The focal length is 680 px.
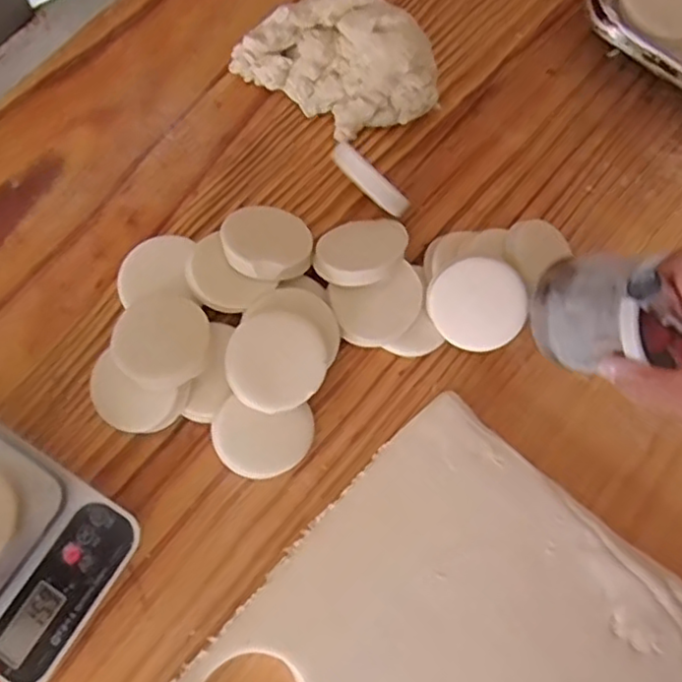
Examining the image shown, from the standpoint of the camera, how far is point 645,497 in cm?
53.8

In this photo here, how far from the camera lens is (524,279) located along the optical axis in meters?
0.510

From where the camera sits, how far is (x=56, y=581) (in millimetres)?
477

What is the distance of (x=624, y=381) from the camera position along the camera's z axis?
395mm

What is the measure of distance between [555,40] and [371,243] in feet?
0.883

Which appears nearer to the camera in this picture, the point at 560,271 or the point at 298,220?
the point at 560,271

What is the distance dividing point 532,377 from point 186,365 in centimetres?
27.4

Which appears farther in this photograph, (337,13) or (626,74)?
(626,74)

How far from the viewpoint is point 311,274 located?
0.542m

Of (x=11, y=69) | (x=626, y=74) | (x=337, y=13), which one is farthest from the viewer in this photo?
(x=11, y=69)

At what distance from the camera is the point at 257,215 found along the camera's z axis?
0.543 meters

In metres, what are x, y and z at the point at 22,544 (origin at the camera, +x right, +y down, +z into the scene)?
(-0.218, 0.139, 0.463)

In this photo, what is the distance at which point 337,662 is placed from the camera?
48.1 centimetres

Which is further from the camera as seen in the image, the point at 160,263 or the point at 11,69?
the point at 11,69

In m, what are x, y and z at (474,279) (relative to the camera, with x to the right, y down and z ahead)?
(0.101, -0.047, 0.512)

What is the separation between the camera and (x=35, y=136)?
1.833 feet

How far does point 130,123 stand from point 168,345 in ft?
0.684

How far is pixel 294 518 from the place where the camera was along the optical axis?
517mm

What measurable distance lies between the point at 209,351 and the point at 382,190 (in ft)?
0.593

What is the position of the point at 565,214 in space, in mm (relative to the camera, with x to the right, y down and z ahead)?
(195, -111, 591)

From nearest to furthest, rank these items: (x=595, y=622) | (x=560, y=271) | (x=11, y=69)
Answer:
(x=560, y=271)
(x=595, y=622)
(x=11, y=69)

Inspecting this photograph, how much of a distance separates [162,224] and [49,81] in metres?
0.160

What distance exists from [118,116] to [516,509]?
456mm
